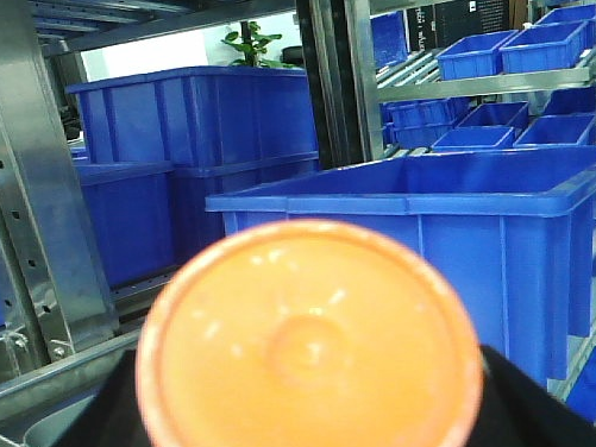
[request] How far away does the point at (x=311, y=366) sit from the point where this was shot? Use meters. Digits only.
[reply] 0.086
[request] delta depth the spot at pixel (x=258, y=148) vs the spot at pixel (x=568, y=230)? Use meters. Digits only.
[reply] 0.589
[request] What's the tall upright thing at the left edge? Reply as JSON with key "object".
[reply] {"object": "metal shelf post"}
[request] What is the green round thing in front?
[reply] The round thing in front is orange, not green, and it's too blurry to tell what it is.
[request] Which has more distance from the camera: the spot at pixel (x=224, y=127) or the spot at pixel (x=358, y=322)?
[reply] spot at pixel (x=224, y=127)
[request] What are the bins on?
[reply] The blue bins are on metal shelving.
